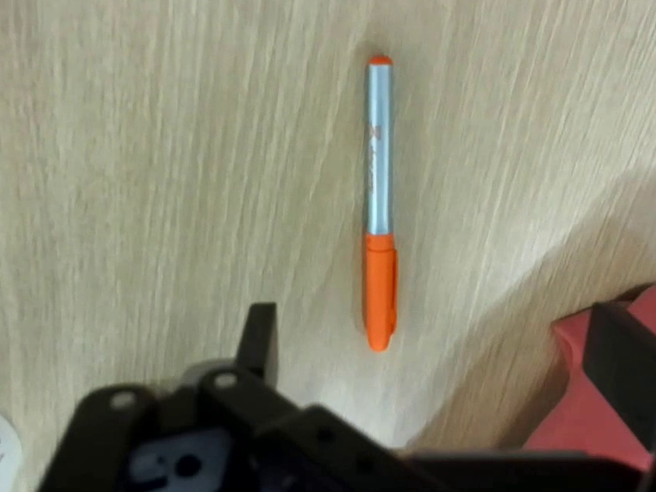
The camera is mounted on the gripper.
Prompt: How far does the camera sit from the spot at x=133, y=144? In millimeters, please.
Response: The camera is 234 millimeters from the spot at x=133, y=144.

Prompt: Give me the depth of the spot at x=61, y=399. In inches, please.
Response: It's about 10.9 inches away.

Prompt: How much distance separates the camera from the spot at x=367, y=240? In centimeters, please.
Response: Looks like 25.2 centimeters.

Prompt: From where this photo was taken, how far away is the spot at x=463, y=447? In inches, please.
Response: 12.6 inches, roughly.

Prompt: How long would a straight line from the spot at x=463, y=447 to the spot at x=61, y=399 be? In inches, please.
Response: I get 8.4 inches.

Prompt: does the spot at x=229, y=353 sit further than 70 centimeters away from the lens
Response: nope

